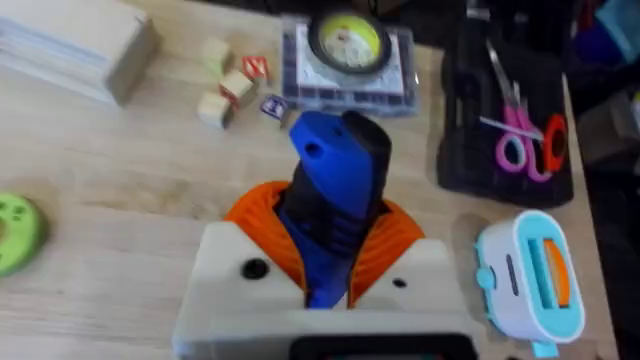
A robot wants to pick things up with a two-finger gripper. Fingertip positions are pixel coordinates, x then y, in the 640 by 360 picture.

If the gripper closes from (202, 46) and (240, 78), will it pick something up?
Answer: No

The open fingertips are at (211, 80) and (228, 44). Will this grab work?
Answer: Yes

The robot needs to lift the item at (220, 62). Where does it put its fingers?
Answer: [[198, 53], [237, 69]]

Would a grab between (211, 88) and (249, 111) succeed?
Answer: Yes

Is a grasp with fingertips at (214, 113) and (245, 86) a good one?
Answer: No

